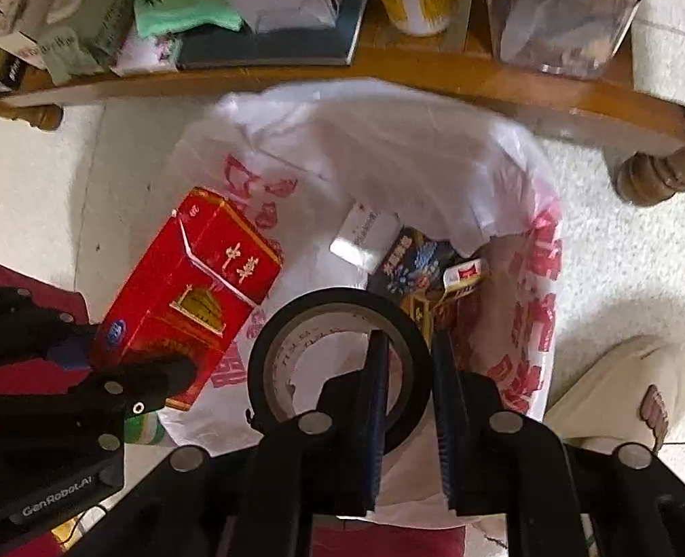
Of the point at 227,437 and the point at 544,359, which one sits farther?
the point at 227,437

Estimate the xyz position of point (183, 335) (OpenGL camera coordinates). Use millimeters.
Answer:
(-65, -24, -161)

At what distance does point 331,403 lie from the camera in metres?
0.095

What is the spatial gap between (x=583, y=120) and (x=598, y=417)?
0.243 metres

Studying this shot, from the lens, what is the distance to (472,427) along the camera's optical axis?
0.080m

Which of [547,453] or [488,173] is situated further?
[488,173]

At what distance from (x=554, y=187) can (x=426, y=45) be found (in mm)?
138

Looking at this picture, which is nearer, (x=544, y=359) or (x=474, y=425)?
(x=474, y=425)

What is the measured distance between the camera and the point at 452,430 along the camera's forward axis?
80 mm

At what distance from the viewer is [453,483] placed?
6.9cm

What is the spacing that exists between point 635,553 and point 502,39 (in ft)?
0.812

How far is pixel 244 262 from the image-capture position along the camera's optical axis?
0.175 metres

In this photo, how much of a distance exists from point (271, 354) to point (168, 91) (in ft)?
1.066

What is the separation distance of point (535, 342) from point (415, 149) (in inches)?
4.67

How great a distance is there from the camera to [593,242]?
14.17 inches

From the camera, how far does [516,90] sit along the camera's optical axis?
0.733ft

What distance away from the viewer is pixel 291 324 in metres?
0.125

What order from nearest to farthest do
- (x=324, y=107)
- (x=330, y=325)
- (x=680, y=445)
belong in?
(x=330, y=325)
(x=324, y=107)
(x=680, y=445)

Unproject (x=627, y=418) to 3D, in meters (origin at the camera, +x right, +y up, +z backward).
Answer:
(0.230, -0.125, -0.275)

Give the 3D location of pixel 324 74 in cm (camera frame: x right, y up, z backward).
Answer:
(-1.6, 13.6, -25.8)

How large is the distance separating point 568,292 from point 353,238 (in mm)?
219

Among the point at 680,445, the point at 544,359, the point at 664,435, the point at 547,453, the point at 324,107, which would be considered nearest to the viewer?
the point at 547,453

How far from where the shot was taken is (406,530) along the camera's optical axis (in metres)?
0.347
